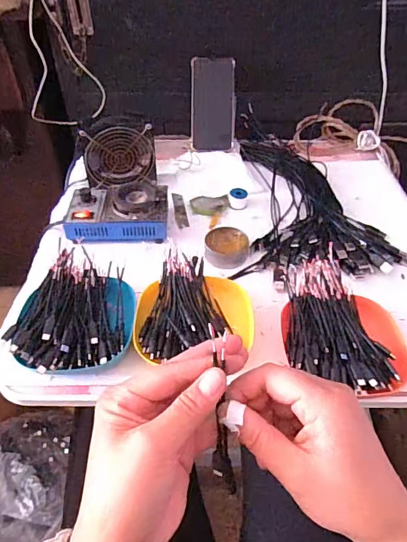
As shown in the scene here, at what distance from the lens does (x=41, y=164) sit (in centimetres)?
92.5

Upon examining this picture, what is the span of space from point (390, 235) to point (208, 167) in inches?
12.92

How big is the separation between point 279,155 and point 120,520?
2.285 ft

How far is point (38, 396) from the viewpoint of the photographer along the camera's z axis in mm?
470

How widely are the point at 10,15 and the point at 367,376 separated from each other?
74.6 cm

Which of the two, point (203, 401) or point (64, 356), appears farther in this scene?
point (64, 356)

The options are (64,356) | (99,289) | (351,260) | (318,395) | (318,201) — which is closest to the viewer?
(318,395)

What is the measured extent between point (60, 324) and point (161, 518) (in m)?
0.29

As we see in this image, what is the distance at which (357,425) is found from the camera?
243mm

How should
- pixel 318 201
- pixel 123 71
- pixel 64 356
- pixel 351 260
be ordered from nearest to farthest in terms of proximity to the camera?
pixel 64 356 → pixel 351 260 → pixel 318 201 → pixel 123 71

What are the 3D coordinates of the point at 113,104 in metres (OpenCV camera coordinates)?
(-0.173, -0.319, 0.807)

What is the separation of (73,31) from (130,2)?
0.365 feet

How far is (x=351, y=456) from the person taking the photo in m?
0.23

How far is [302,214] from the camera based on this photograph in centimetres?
67.7

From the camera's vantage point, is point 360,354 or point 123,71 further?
point 123,71

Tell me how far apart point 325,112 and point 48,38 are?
525mm

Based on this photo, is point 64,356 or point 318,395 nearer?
point 318,395

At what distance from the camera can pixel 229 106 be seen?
76.5 centimetres

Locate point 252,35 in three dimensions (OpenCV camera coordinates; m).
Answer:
(0.091, -0.433, 0.774)

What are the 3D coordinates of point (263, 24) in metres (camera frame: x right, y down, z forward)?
(0.109, -0.450, 0.767)

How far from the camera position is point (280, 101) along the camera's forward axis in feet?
2.69

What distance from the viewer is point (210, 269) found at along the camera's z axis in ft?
1.94

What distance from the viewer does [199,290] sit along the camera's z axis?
52.7 centimetres
